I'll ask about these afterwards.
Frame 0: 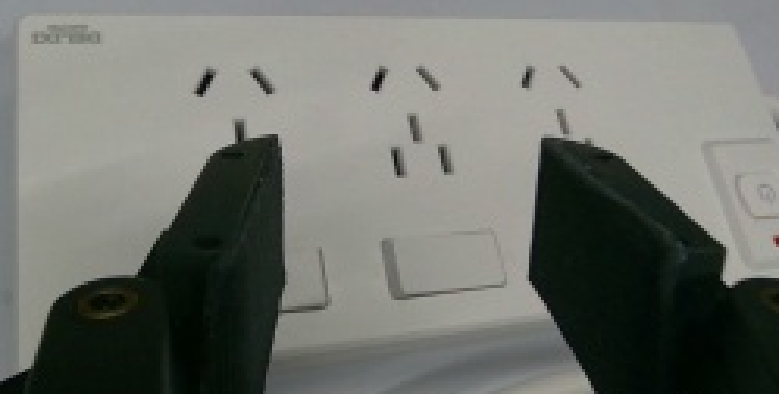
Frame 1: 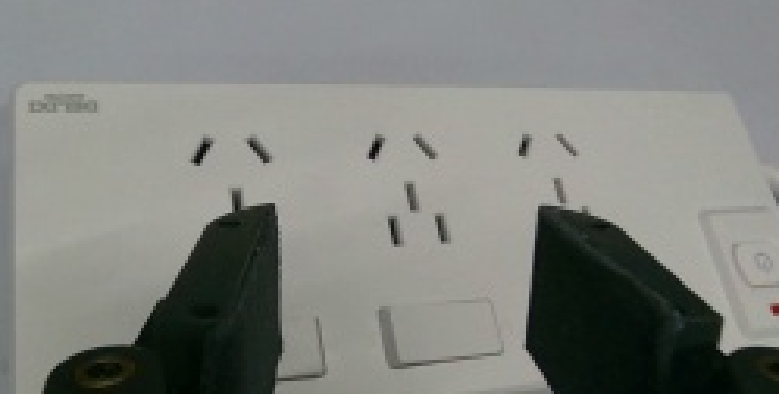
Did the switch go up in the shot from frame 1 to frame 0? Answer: Yes.
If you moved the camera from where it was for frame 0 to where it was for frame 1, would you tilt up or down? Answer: Up.
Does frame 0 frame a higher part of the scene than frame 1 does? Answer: No.
